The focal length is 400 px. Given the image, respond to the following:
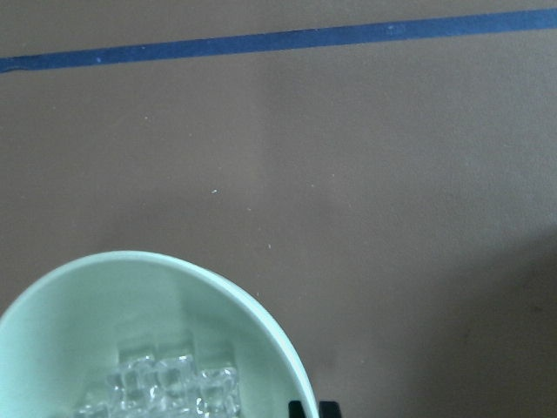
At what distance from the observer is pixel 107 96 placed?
0.756 feet

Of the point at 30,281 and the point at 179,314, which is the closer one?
the point at 179,314

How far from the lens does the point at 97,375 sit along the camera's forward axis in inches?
7.45

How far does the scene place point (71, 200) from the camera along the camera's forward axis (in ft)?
0.744

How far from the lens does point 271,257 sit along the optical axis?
204mm

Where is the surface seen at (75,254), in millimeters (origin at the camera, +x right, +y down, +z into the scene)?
(-113, 26, 223)

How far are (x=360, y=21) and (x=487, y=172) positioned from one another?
0.100 meters

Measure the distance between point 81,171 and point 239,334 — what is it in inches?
5.10

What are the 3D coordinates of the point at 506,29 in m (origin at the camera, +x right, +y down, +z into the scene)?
(0.112, -0.088, 0.197)

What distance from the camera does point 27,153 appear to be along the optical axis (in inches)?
9.27

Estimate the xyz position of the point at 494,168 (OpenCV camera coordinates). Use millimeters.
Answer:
(102, -19, 191)

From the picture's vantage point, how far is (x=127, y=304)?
0.184m

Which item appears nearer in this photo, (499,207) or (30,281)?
(499,207)

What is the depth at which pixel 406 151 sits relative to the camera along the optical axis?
0.199 metres

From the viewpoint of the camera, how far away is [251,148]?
0.697ft

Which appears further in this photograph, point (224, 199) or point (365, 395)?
point (224, 199)

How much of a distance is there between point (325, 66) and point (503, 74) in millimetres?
87

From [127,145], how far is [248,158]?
0.230ft

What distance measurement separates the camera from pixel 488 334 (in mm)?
183

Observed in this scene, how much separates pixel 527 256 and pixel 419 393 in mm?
80

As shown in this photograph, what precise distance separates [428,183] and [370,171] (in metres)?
0.028
